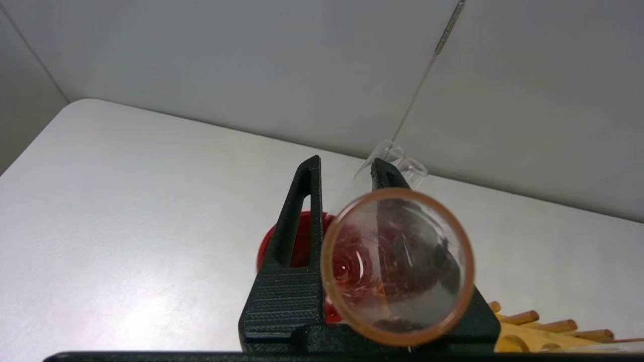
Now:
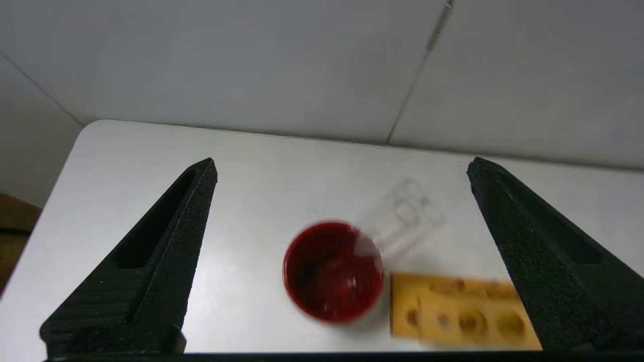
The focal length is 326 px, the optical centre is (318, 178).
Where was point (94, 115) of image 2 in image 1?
[83, 92]
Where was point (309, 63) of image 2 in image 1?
[315, 56]
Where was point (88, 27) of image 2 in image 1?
out of view
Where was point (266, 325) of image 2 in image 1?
[227, 335]
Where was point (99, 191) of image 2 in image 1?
[69, 167]
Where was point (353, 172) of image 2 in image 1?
[345, 184]
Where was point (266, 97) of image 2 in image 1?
[266, 91]
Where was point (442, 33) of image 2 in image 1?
[450, 37]
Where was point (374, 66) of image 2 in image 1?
[379, 66]
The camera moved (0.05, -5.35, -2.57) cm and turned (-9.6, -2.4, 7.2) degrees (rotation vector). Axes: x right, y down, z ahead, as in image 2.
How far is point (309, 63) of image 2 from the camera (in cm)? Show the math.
Match in image 1: (315, 56)
Lens distortion: small
Corrected for the turn = (315, 56) rotated by (9.6, 2.4, -7.2) degrees = (309, -10)
Parallax in y = -10 - 63 = -73 px
Pixels from centre = -10 - 178 = -188 px
Depth = (focal length · move down - pixels from centre · move ahead) / parallax = (326 · (-5.35) - (-188) · (-2.57)) / (-73) = (-1744.1 - 483.16) / (-73) = -2227.26 / (-73) = 30.5 cm
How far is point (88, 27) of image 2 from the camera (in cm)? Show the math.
Match in image 1: out of view, so can't triangulate
Estimated depth ≈ 29.0 cm
